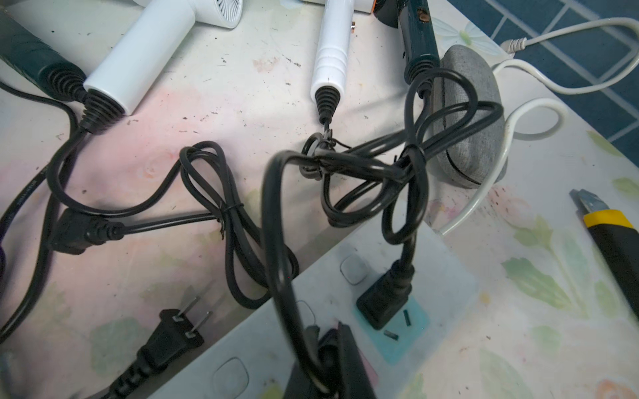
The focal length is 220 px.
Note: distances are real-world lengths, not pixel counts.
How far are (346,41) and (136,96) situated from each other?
20.6cm

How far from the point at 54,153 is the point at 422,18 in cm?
33.7

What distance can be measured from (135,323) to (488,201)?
28.2 cm

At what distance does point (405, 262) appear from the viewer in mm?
107

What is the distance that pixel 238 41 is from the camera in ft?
0.84

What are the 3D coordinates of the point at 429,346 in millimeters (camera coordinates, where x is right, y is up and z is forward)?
(60, -73, 124)

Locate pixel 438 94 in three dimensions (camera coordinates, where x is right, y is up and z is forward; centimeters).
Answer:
(11.1, 9.7, 21.0)

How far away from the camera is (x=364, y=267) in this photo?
0.445 feet

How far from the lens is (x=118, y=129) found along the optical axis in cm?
19.7

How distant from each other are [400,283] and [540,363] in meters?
0.13

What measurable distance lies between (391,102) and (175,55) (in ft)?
0.77

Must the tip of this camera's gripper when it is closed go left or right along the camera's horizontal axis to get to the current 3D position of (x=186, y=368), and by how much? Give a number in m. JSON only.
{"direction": "left", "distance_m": 0.066}

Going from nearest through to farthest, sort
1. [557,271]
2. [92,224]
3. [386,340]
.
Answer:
[386,340]
[92,224]
[557,271]

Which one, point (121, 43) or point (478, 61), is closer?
point (121, 43)

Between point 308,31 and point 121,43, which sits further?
point 308,31

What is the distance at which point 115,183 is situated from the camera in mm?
177

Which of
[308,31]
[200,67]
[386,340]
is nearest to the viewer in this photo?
[386,340]

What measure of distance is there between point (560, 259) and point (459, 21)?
1.038ft

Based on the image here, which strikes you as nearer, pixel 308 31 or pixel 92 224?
pixel 92 224

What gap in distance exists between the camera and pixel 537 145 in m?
0.23

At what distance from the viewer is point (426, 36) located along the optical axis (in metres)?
0.21

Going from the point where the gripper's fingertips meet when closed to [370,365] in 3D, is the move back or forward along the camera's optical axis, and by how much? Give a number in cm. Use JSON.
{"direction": "forward", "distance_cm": 2.2}

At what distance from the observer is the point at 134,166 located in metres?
0.18

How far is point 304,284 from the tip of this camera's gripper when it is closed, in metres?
0.04

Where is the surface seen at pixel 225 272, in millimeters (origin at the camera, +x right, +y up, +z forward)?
(-63, -42, 149)

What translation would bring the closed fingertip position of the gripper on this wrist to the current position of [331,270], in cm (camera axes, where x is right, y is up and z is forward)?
(0.6, 1.5, 3.9)

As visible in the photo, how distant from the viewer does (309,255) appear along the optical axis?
16.5 centimetres
